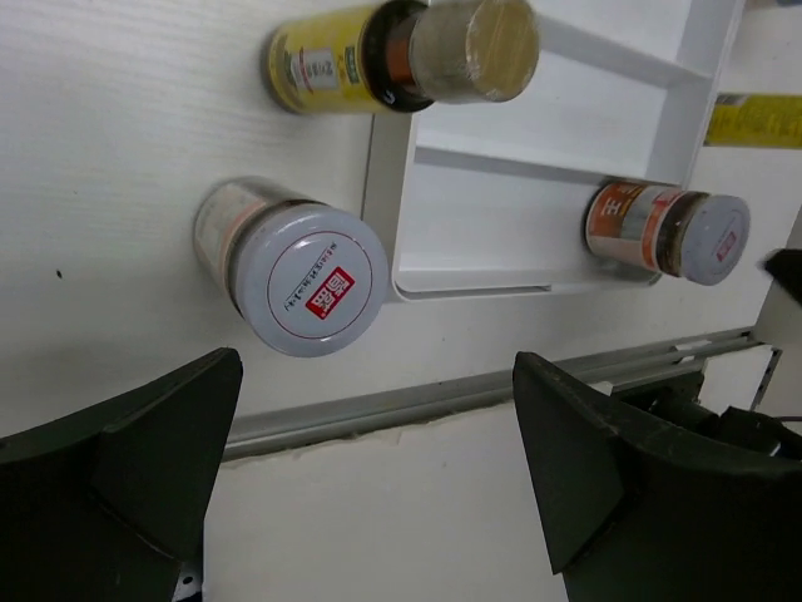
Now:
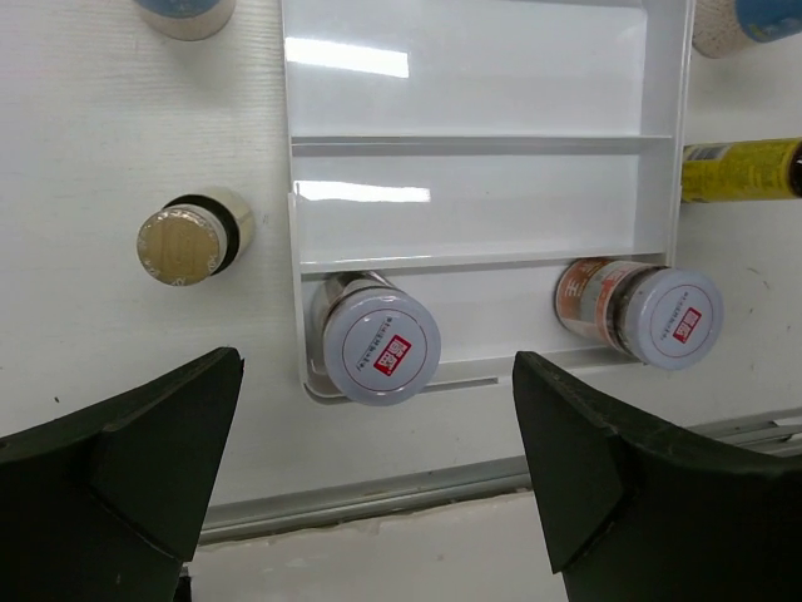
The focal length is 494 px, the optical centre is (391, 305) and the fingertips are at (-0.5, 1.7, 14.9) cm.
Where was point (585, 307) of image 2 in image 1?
[630, 225]
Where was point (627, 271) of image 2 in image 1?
[679, 194]
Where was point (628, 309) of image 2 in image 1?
[687, 227]
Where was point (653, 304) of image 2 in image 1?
[712, 224]
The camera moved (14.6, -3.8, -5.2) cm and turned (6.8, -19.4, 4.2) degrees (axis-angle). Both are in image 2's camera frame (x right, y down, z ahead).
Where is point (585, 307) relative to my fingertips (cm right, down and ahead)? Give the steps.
In image 1: (630, 225)
Lens distortion: small
Without the rotation = (630, 225) rotated by (-6.8, 19.4, -4.2) degrees = (875, 243)
Disparity in x = 875 - 585 = 290 px
Pixels from centre = 875 - 391 = 484 px
Depth = (focal length * move right - pixels from centre * move ahead) / disparity = (494 * 14.6 - 484 * (-5.2)) / 290 = (7212.4 - (-2516.8)) / 290 = 9729.2 / 290 = 33.5 cm
Right of the camera = (x - centre x) * depth / focal length = (585 - 391) * 33.5 / 494 = 13.2 cm
Down from the camera = (y - centre y) * depth / focal length = (307 - 305) * 33.5 / 494 = 0.1 cm
From the fingertips = (right, down, depth) - fingertips = (13.2, 0.1, 33.5) - (-0.5, 1.7, 14.9) = (13.7, -1.6, 18.6) cm
Between the fingers? no
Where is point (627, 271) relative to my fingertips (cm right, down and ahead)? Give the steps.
In image 1: (679, 194)
Lens distortion: small
Without the rotation = (679, 194) rotated by (-6.8, 19.4, -4.2) degrees = (947, 195)
Disparity in x = 947 - 627 = 320 px
Pixels from centre = 947 - 391 = 556 px
Depth = (focal length * move right - pixels from centre * move ahead) / disparity = (494 * 14.6 - 556 * (-5.2)) / 320 = (7212.4 - (-2891.2)) / 320 = 10103.6 / 320 = 31.6 cm
Right of the camera = (x - centre x) * depth / focal length = (627 - 391) * 31.6 / 494 = 15.1 cm
Down from the camera = (y - centre y) * depth / focal length = (271 - 305) * 31.6 / 494 = -2.2 cm
From the fingertips = (right, down, depth) - fingertips = (15.1, -2.2, 31.6) - (-0.5, 1.7, 14.9) = (15.6, -3.9, 16.7) cm
Between the fingers? no
